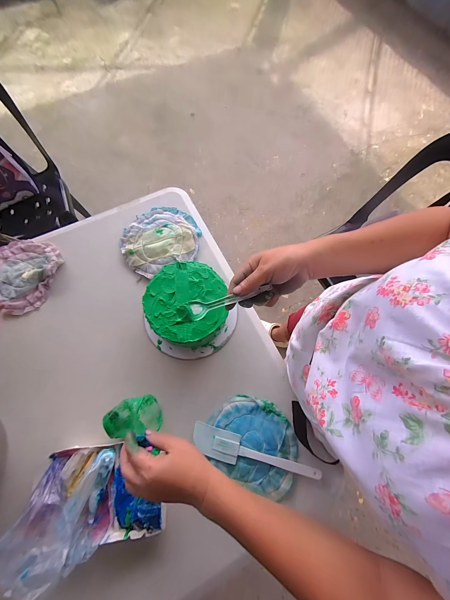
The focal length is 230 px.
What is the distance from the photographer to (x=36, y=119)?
4.413 ft

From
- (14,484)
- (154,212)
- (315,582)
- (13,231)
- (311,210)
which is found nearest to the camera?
(315,582)

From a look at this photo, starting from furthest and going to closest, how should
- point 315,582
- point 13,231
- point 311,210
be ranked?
1. point 311,210
2. point 13,231
3. point 315,582

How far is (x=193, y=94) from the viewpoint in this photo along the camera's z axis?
5.188ft

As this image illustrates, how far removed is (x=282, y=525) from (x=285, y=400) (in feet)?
0.663

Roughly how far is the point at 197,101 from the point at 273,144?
2.000ft

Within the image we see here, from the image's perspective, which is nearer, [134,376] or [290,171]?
[134,376]

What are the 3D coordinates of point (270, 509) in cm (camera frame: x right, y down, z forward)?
(5.3, 24.6, 26.7)

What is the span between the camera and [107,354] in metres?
0.481

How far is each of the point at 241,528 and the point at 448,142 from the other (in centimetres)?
100.8

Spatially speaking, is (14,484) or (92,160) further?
(92,160)

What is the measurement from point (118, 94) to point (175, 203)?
1.601 m

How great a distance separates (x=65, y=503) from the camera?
33.4cm

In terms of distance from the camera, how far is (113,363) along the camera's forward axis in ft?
1.557

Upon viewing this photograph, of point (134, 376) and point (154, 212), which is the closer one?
point (134, 376)

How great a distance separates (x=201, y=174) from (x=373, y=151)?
1.223m

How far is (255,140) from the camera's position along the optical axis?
157.8 centimetres

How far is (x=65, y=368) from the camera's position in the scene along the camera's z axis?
1.548 feet

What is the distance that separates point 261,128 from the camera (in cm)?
159.7

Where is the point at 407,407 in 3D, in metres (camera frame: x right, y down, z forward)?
(0.141, 0.083, 0.176)

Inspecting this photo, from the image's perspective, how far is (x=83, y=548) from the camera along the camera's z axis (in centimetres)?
32.9

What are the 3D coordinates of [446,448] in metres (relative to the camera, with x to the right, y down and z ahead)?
(0.143, 0.095, 0.146)

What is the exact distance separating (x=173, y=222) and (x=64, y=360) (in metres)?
0.379
